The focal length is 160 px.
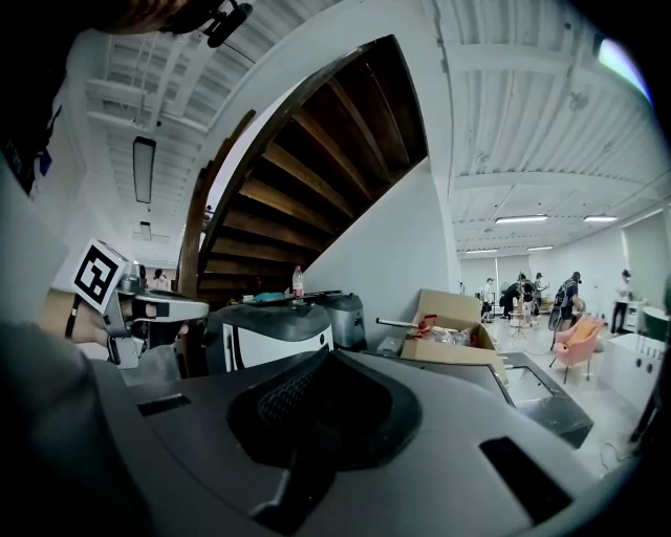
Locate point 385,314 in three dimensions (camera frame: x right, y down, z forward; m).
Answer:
(0.567, 0.445, 1.599)

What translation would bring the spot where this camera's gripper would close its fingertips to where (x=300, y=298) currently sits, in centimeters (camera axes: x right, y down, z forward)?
(-17.2, 9.7, 78.0)

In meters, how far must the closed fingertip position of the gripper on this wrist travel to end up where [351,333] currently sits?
1.253

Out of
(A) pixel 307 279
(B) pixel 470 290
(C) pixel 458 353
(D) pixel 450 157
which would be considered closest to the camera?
(C) pixel 458 353

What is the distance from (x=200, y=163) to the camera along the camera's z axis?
1.092 m

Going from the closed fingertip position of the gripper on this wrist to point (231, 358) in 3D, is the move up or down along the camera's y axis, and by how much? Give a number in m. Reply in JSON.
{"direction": "down", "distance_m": 0.335}

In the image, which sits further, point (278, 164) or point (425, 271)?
point (425, 271)

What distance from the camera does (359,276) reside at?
1761mm

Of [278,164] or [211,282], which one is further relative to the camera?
[211,282]

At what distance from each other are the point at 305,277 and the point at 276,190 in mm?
1229

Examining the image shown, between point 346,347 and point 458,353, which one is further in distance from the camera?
point 346,347

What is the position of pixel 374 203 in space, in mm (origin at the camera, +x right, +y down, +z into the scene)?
(483, -767, 1662)

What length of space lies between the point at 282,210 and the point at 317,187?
0.331 metres

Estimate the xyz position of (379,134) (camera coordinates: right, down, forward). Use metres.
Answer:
(0.393, -1.144, 1.043)

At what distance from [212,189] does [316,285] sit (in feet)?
5.050

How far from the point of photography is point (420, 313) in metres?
1.293

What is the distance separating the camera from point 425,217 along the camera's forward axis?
4.697 ft

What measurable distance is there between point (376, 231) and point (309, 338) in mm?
1377

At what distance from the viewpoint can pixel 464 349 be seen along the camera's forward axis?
2.105 feet

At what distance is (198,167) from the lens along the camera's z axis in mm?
1129

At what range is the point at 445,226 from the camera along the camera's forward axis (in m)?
1.381

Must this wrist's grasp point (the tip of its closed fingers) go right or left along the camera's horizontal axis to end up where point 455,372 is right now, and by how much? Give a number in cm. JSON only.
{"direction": "right", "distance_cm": 46.6}

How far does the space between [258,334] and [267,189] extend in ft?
3.214

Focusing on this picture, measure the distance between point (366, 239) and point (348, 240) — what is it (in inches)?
8.46

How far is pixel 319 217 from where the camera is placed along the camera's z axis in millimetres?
1552

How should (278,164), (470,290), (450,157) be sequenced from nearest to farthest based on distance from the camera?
(278,164)
(450,157)
(470,290)

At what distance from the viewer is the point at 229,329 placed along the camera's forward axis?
2.009ft
